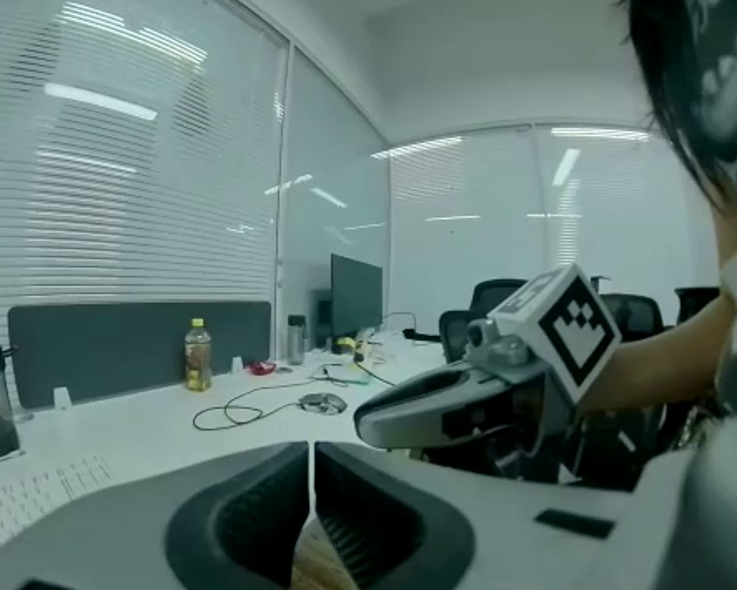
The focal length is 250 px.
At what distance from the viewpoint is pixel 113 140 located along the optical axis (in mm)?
405

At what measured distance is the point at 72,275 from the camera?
340 mm

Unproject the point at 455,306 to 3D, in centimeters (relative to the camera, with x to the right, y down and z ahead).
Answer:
(65.4, 8.3, 191.7)

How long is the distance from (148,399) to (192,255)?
45.5 cm

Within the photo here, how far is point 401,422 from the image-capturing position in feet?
0.495

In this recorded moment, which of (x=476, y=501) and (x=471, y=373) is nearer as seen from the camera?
(x=476, y=501)

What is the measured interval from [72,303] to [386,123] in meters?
2.502

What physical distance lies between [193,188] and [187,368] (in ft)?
1.874

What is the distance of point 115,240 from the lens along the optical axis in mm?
441

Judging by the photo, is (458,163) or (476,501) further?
(458,163)

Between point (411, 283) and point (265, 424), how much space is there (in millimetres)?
1738

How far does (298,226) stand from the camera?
1.107 meters

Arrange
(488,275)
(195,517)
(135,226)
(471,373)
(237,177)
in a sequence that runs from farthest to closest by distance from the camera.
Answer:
(488,275) > (237,177) > (135,226) > (471,373) > (195,517)

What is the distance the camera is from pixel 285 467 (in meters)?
0.071

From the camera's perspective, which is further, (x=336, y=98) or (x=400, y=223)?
(x=400, y=223)

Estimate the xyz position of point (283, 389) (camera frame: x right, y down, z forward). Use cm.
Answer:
(-24.2, 28.2, 67.4)

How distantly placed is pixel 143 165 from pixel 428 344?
1.647 metres

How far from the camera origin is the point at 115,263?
44.3 cm

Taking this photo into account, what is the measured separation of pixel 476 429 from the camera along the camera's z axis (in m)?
0.144

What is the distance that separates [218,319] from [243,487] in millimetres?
787

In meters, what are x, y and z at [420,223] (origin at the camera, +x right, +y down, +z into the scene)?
(0.426, -0.577, 2.052)

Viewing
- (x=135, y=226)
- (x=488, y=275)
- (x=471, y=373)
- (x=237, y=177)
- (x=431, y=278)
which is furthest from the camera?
(x=431, y=278)

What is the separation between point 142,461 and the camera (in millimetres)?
249
